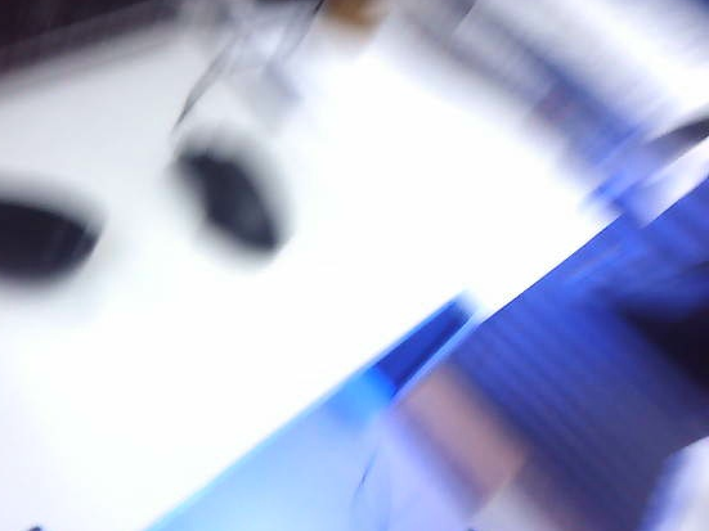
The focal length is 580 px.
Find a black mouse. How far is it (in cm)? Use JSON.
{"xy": [236, 206], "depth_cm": 40.4}
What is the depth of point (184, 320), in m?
0.369
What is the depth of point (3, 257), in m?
0.328
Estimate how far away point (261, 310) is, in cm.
39.3
